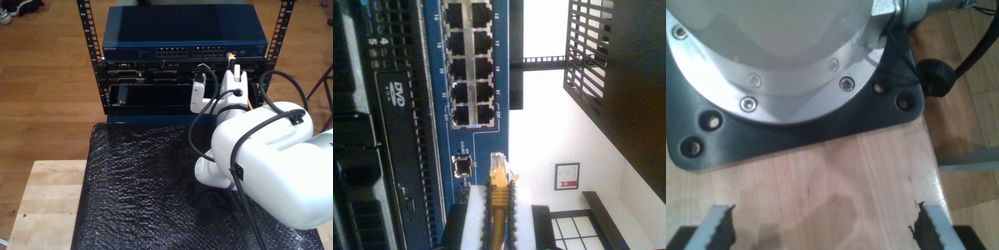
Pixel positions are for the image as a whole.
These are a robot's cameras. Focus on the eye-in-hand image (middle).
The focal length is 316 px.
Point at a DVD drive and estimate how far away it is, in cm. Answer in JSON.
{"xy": [397, 94], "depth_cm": 16.8}
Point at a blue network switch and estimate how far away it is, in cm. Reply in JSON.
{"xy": [488, 68], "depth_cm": 17.9}
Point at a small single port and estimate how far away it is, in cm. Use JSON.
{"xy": [461, 167], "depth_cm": 20.3}
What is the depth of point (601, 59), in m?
0.44
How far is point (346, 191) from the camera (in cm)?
18.5
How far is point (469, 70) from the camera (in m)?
0.18
